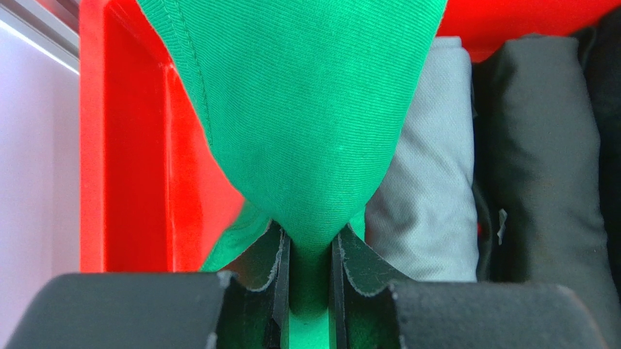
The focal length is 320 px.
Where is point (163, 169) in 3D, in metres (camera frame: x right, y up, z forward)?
(-0.117, 0.006, 0.242)

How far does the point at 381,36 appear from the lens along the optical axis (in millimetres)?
73

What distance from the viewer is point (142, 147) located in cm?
21.8

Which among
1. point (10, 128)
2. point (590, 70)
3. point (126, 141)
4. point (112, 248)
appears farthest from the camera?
point (590, 70)

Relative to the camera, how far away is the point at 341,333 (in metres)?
0.064

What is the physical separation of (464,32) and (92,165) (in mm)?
279

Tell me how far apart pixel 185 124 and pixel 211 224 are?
0.083m

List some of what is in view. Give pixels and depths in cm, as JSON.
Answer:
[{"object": "grey roll", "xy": [423, 189], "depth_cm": 21.0}, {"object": "green shirt", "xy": [306, 131], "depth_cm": 8.1}]

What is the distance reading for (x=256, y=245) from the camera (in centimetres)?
9.8

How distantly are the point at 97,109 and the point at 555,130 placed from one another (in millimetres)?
297

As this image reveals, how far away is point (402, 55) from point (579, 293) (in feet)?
0.746

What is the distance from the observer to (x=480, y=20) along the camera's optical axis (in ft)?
0.781

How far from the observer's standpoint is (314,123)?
80 mm

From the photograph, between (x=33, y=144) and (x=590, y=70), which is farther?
(x=590, y=70)

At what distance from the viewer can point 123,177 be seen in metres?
0.194

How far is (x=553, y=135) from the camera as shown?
218 millimetres

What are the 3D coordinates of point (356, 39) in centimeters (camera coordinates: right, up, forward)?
(1.0, 3.2, 7.2)

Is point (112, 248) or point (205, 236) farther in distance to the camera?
point (205, 236)
